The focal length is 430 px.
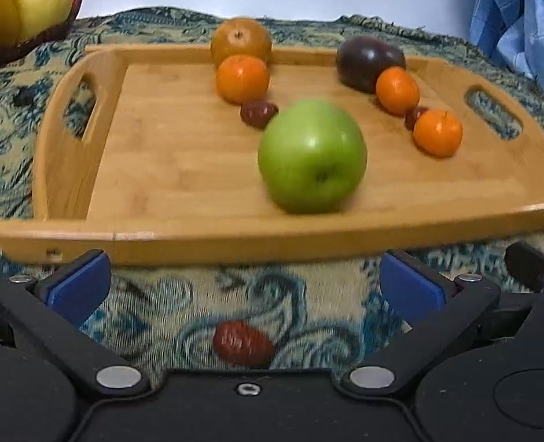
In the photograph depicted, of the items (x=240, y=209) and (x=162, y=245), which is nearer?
(x=162, y=245)

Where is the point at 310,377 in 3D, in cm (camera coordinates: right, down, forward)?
(0.6, 2.6, 6.7)

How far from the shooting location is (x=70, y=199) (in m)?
0.214

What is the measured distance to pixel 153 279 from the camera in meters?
0.204

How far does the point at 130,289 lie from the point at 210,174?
0.308 feet

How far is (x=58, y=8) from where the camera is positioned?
415 millimetres

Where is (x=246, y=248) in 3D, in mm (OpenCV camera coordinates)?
(-12, 13, 208)

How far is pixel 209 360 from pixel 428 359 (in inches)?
5.08

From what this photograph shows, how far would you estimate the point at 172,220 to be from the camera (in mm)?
199

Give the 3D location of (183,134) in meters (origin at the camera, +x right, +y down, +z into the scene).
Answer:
(-0.061, -0.059, 0.292)

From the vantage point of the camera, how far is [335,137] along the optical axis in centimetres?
20.9

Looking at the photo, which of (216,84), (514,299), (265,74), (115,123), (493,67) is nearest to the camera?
(514,299)

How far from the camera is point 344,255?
22.8cm

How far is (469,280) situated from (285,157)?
12.8 cm

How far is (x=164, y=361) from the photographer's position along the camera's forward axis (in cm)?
17.7

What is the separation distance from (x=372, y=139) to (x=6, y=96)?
316mm

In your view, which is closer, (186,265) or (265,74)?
(186,265)

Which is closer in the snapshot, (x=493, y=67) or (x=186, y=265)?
(x=186, y=265)

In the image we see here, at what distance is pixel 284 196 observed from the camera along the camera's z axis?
22.2cm

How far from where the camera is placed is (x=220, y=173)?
0.262 m

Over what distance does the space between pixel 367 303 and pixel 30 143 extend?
0.247 m

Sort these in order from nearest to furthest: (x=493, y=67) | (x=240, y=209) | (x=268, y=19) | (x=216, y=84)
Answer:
(x=240, y=209) → (x=216, y=84) → (x=493, y=67) → (x=268, y=19)
